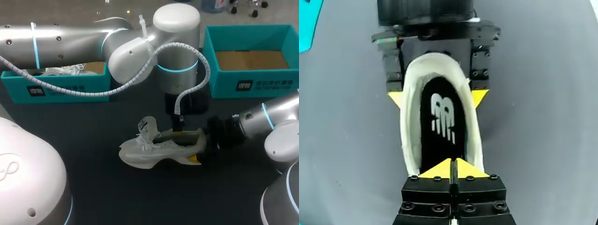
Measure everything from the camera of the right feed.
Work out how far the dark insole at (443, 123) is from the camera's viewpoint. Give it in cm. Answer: It's 20.3 cm away.
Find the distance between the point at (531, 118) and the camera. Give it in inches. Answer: 9.6 in from the camera.
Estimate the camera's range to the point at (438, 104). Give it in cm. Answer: 19.9 cm from the camera.
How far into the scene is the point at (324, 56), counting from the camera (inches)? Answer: That's 9.1 in.
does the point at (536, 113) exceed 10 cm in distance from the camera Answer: Yes
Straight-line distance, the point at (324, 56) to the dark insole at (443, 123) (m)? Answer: Straight line: 0.247 m.
